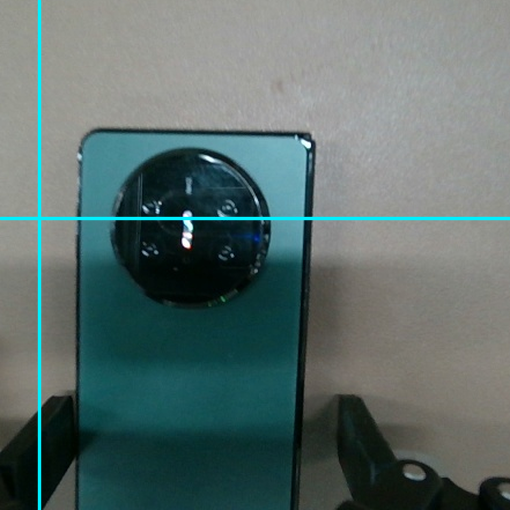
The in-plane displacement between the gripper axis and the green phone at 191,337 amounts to 0.1 in to the left and 1.4 in up.
